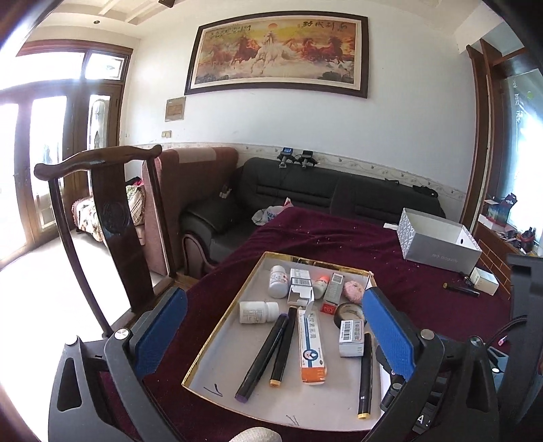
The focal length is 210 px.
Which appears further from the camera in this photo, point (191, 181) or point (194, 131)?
point (194, 131)

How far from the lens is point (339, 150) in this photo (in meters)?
1.64

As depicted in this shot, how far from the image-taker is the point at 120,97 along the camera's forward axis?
1989mm

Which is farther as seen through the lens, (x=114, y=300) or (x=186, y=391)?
(x=114, y=300)

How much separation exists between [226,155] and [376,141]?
4.268 feet

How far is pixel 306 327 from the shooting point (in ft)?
0.89

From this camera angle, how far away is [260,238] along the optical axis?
548 mm

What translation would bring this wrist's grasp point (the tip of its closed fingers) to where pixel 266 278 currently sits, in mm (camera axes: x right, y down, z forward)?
(-12, 59, 266)

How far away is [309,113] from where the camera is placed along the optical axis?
1.60 metres

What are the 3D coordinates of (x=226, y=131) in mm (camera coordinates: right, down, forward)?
(-459, -983, 1871)

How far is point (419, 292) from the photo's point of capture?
0.39 meters

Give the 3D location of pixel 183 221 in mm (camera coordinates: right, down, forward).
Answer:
(-614, -61, 1347)

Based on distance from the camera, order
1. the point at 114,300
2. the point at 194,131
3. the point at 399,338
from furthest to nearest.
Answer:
the point at 194,131
the point at 114,300
the point at 399,338

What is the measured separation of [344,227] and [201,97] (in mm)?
2064

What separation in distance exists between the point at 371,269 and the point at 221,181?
147.2 cm

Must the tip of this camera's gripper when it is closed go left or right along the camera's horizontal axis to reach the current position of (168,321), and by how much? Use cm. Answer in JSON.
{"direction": "left", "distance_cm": 4.9}

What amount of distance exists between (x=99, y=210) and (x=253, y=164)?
4.665ft

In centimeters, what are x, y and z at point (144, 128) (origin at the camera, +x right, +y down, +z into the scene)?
(-169.8, -135.3, 214.8)

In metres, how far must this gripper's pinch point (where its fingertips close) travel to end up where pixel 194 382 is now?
0.16

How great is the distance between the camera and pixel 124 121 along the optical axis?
7.265 ft

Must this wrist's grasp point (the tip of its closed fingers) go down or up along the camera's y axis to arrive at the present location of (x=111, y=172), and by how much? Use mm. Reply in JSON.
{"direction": "up", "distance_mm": 193}

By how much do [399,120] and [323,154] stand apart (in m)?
0.78

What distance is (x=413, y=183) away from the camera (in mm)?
1509

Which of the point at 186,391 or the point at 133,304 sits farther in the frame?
the point at 133,304

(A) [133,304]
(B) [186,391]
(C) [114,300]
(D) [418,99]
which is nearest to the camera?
(B) [186,391]

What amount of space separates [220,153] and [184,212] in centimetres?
60.8

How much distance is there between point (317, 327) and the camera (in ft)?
0.89
